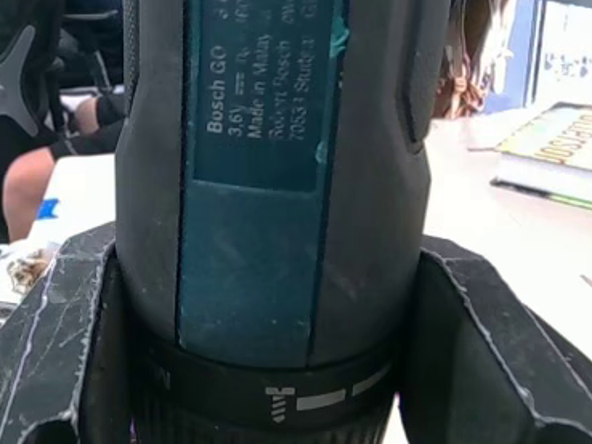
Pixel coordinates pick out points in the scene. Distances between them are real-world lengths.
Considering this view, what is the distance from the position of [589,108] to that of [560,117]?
4.3 cm

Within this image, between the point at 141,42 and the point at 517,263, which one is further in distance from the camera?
the point at 517,263

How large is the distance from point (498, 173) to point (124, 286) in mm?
544

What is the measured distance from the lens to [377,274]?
2.87 inches

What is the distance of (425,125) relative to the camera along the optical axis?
7.0 centimetres

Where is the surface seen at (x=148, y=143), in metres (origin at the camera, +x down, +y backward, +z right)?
(-0.008, -0.066, -0.016)

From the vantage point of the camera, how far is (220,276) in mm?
69

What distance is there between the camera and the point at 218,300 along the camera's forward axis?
0.229ft

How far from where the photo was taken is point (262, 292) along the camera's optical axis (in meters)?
0.069

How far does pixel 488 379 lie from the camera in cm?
6.7

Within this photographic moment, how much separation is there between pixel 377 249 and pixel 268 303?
0.52 inches

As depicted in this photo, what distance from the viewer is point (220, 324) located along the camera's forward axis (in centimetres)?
7.1

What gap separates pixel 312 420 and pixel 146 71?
45mm

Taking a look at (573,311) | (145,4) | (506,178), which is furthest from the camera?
(506,178)

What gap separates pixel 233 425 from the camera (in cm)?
7.7

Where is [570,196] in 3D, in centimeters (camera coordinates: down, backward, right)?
(-2.2, -54.2, 22.1)

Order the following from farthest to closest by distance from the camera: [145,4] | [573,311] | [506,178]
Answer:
1. [506,178]
2. [573,311]
3. [145,4]

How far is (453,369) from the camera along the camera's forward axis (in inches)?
2.93

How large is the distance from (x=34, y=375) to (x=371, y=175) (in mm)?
39

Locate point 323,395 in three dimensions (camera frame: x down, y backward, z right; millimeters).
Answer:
(20, -77, 3)

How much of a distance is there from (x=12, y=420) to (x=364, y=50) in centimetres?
4.8

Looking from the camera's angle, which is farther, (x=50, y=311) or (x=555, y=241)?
(x=555, y=241)

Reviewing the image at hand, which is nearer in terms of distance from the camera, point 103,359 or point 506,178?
point 103,359
